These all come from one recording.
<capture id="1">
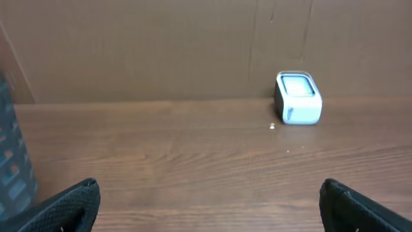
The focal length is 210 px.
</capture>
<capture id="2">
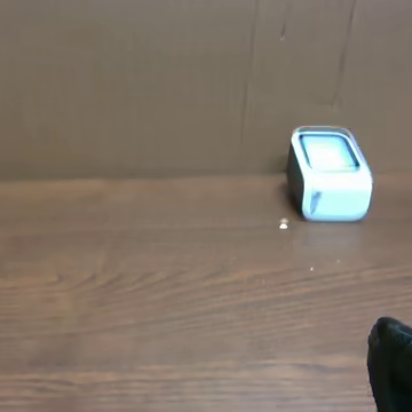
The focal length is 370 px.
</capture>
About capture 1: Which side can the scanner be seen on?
right
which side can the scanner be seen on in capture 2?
right
